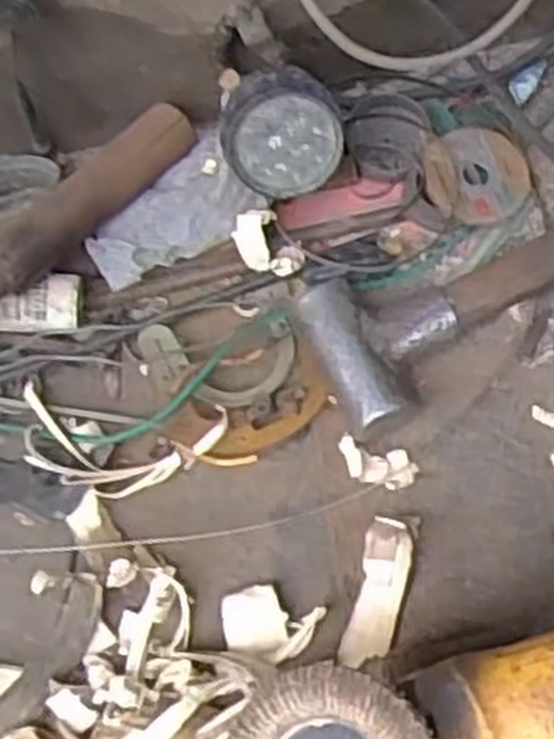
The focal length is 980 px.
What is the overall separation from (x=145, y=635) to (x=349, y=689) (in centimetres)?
20.2

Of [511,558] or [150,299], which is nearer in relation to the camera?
[511,558]

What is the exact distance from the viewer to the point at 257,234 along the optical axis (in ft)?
1.900

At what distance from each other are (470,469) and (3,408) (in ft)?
0.912

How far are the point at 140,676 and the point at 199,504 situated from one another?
99mm

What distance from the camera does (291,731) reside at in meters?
0.401

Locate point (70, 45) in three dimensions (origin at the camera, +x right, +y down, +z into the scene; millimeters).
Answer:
(-112, -180, 555)

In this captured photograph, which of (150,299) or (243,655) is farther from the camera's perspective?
(150,299)

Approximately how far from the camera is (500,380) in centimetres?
57.1

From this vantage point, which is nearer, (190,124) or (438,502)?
(438,502)

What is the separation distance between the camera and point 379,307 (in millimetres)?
576

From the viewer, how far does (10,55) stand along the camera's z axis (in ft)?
1.812

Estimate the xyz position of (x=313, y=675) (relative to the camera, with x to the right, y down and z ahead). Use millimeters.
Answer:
(16, 122, 397)

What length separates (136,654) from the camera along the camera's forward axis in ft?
1.838

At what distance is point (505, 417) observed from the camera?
22.16 inches

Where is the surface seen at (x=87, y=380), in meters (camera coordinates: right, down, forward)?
(-0.113, 0.006, 0.616)

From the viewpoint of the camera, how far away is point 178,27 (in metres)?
0.556

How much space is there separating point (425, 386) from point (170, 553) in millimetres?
175

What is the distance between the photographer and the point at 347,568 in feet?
1.830

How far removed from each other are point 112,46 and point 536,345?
299 mm

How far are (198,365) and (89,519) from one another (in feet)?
0.356
